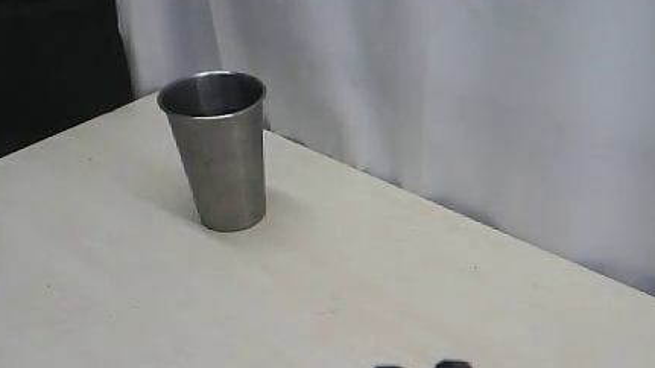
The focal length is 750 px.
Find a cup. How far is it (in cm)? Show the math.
Position in the image: (218, 148)
Edge pixels: (212, 72), (212, 230)
Size in the image = 230 − 72 = 158 px
Actual size ≈ 14.2 cm
Depth = focal length × actual size ÷ size in the image = 750 × 14.2 ÷ 158 = 67.4 cm
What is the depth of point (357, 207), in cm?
72.0
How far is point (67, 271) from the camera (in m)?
0.636
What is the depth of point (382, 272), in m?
0.641
